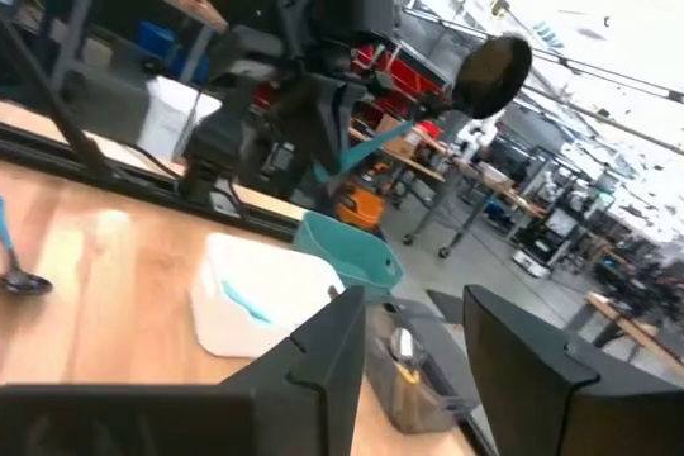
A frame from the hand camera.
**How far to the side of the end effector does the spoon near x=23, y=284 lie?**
0.349 m to the left

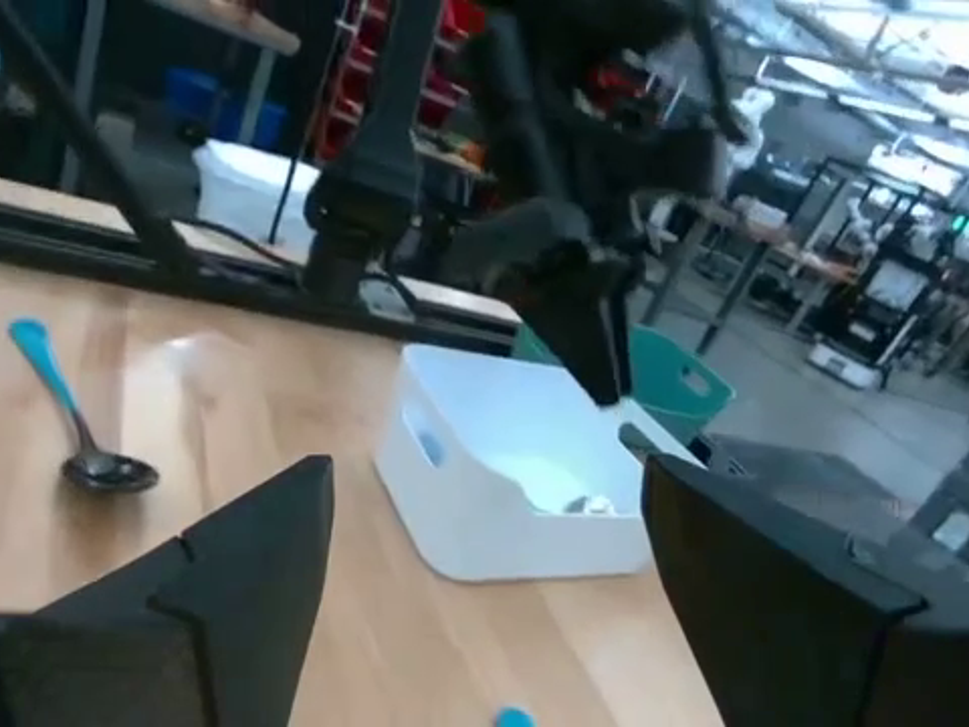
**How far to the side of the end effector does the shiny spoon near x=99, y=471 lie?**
0.173 m to the left

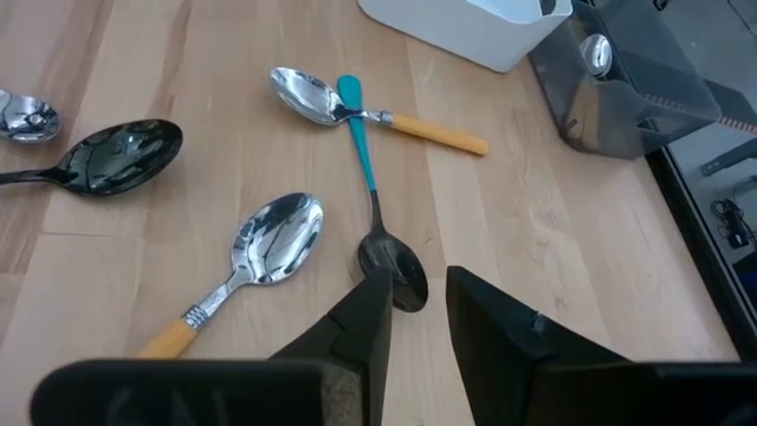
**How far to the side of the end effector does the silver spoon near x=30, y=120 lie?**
0.198 m to the left

